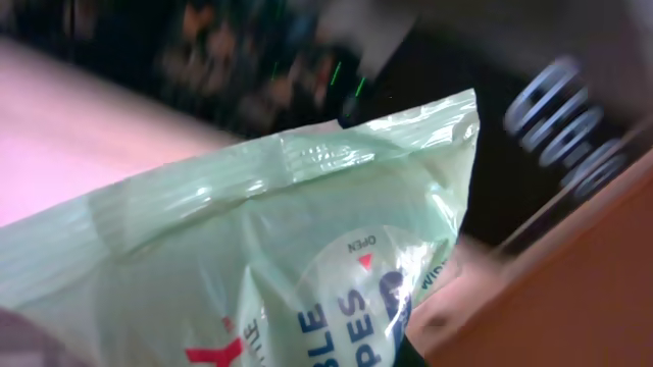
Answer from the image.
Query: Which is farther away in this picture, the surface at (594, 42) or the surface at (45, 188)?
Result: The surface at (45, 188)
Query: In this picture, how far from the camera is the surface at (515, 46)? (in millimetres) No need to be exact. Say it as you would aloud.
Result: Two hundred fifty-four millimetres
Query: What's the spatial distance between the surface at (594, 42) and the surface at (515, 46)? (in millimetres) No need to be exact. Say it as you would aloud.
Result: Fifty-six millimetres
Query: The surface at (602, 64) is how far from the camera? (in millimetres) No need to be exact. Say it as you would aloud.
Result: Two hundred fifty-two millimetres
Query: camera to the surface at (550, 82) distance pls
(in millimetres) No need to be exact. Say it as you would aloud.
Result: Two hundred sixty-one millimetres
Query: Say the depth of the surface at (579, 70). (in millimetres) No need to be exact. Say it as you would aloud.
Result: Two hundred fifty-six millimetres
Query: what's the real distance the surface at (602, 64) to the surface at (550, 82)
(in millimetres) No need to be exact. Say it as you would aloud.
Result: Thirty-seven millimetres
